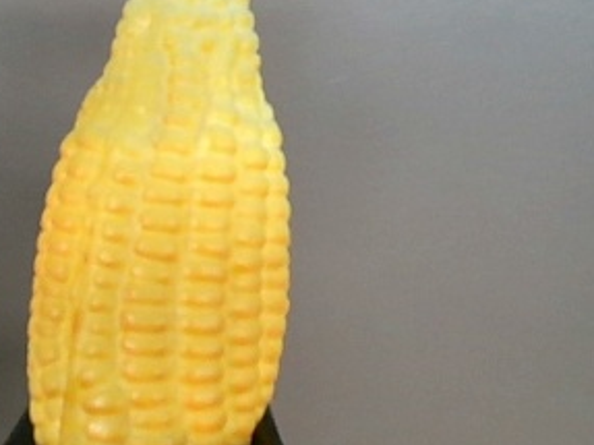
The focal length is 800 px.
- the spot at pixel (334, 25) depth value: 40 centimetres
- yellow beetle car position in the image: No yellow beetle car visible
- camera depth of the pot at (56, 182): Not visible
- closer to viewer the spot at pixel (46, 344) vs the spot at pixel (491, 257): The spot at pixel (46, 344)
